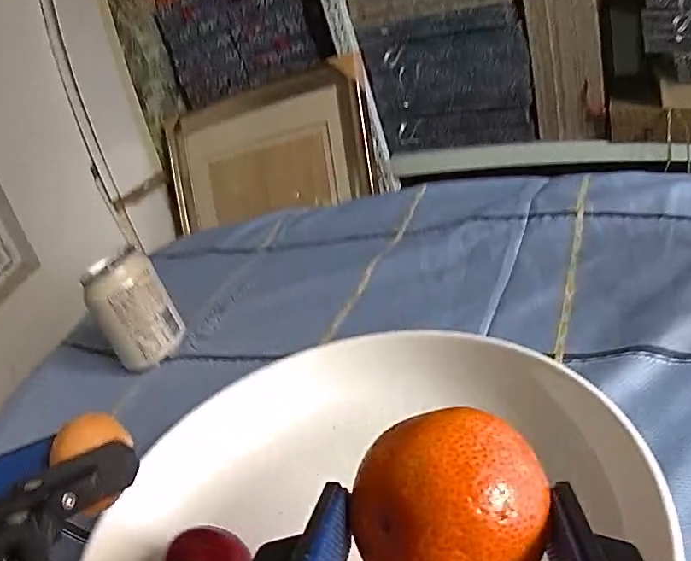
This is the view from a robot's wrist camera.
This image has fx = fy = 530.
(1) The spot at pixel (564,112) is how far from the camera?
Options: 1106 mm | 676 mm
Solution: 1106 mm
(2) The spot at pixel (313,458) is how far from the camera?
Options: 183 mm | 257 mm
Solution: 257 mm
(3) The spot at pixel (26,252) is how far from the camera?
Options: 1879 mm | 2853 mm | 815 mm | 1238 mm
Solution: 1238 mm
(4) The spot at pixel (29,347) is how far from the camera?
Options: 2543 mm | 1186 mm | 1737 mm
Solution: 1186 mm
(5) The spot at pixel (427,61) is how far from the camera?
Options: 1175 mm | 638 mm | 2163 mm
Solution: 1175 mm
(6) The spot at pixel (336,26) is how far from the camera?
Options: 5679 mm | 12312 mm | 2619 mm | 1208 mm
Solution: 1208 mm
